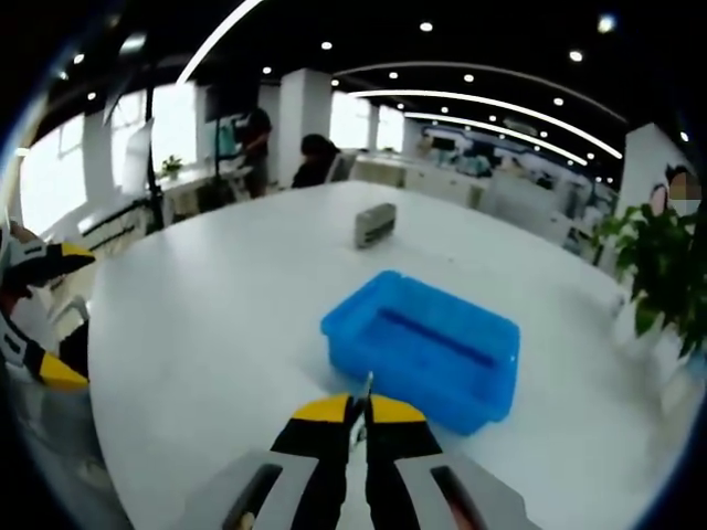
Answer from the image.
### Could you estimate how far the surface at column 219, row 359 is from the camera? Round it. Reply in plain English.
From the look of it, the surface at column 219, row 359 is 21 centimeters from the camera.

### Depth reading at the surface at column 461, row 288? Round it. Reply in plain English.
In camera coordinates, the surface at column 461, row 288 has a depth of 35 centimeters.

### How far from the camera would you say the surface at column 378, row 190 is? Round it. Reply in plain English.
The camera sees the surface at column 378, row 190 at a depth of 93 centimeters.

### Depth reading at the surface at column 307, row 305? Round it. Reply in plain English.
From the viewpoint of this photo, the surface at column 307, row 305 is 29 centimeters away.

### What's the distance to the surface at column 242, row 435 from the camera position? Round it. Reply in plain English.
From the look of it, the surface at column 242, row 435 is 14 centimeters from the camera.

